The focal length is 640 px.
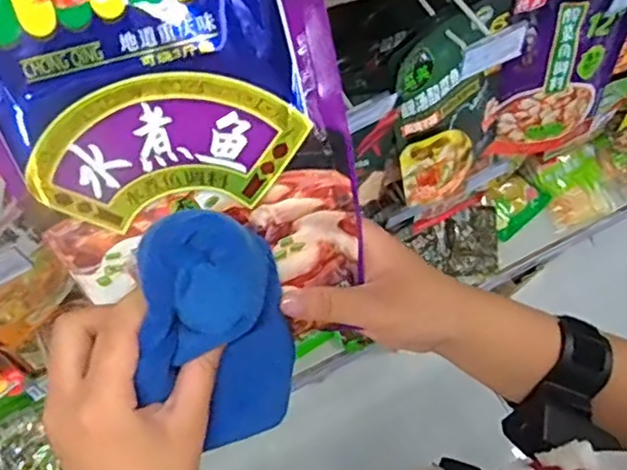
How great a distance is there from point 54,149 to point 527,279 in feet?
4.42

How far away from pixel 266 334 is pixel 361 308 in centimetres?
5.2

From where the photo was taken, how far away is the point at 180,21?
11.64 inches

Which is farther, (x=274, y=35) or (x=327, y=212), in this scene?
(x=327, y=212)

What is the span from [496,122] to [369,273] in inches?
26.34

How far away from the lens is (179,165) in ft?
1.05

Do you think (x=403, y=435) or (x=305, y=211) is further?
(x=403, y=435)

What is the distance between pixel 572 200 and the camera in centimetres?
144.5

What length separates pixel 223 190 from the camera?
0.33 m

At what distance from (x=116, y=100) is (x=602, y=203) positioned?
1.37m

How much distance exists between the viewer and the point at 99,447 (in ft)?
0.94

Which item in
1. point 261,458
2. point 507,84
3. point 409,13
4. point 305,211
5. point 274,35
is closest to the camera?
point 274,35

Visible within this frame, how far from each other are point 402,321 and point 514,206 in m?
1.20

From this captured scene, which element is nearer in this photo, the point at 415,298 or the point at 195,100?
the point at 195,100

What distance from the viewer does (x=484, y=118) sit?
921mm

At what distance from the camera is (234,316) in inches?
11.73

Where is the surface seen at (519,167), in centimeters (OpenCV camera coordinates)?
(46.6, -15.1, 144.5)

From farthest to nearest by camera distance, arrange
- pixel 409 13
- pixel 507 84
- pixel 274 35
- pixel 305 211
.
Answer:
pixel 507 84
pixel 409 13
pixel 305 211
pixel 274 35

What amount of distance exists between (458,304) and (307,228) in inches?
3.88

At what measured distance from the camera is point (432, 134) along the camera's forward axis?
853 millimetres

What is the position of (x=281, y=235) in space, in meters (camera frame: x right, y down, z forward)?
(-0.017, 0.001, 0.335)

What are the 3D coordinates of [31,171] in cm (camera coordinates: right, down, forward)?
(-13.9, -3.1, 32.6)

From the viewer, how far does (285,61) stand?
0.996 feet
